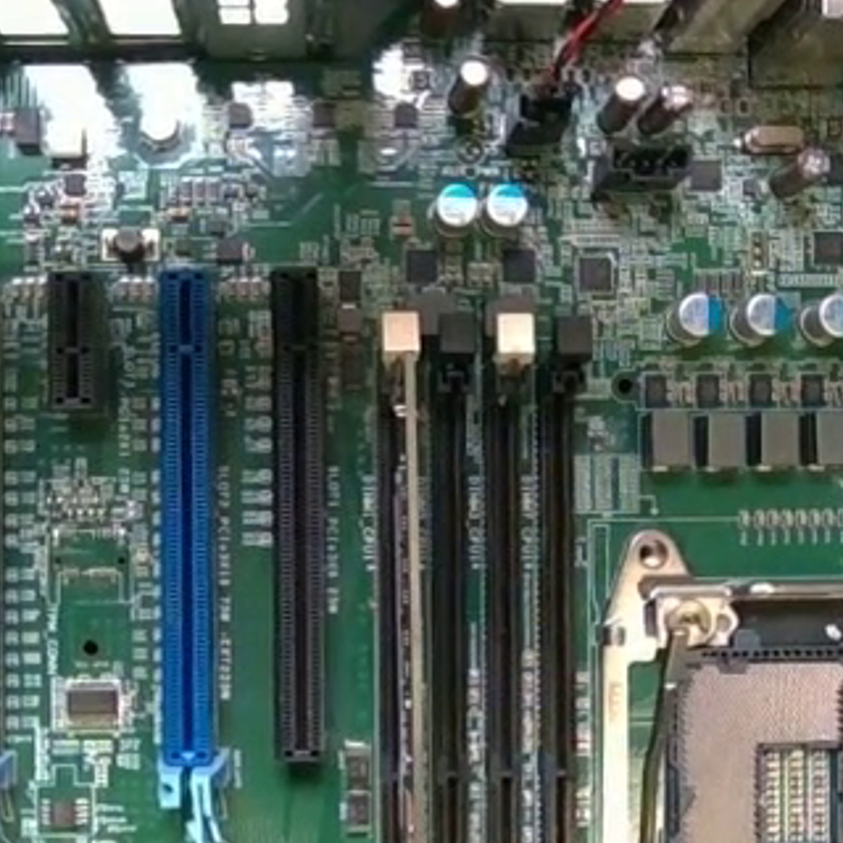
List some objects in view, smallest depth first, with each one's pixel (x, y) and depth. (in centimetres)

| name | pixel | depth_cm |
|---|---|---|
| black expansion slot | [80, 335] | 18.9 |
| black expansion slot | [299, 412] | 19.4 |

